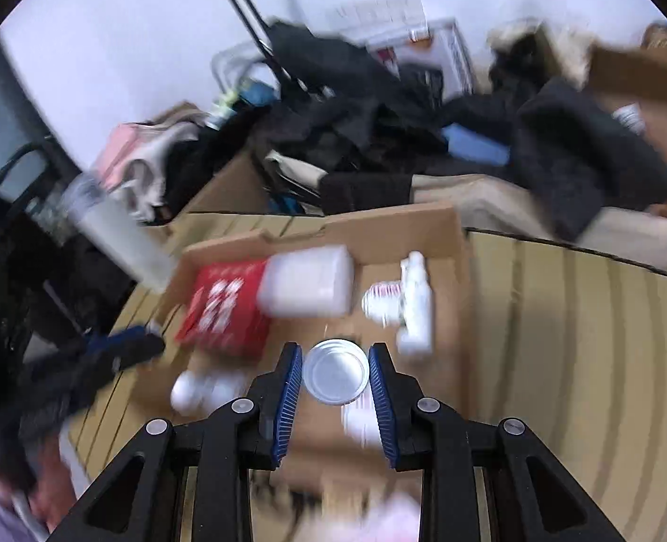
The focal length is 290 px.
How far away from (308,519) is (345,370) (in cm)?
16.0

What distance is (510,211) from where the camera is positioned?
10.84 inches

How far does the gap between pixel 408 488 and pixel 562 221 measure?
0.917ft

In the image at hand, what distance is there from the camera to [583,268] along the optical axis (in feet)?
0.698

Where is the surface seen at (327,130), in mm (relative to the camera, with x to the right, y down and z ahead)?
(-10, -236, 449)

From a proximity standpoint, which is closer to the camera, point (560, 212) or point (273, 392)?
point (273, 392)

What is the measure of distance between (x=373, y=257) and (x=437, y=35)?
0.545 metres

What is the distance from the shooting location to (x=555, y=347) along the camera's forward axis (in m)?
0.187

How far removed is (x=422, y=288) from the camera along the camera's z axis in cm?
23.6

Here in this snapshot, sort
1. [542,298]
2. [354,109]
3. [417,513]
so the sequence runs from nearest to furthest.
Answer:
[417,513], [542,298], [354,109]

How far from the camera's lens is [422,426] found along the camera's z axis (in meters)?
0.070

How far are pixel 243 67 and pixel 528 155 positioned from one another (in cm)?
91.4

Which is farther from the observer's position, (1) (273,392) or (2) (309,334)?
(2) (309,334)

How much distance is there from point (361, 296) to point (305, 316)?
57 millimetres

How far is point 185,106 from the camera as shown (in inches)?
37.80

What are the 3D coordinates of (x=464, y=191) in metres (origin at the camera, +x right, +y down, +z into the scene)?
(0.153, -0.094, 0.307)

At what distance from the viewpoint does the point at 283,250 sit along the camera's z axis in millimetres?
295

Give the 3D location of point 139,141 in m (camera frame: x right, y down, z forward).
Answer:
(-0.831, -0.558, 0.951)

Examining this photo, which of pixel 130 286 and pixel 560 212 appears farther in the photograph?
pixel 130 286

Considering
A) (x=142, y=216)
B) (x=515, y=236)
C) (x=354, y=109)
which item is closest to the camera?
(x=515, y=236)

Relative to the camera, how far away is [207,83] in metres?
0.851

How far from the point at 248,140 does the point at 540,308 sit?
0.653 metres

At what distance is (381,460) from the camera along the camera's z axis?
18.6 cm
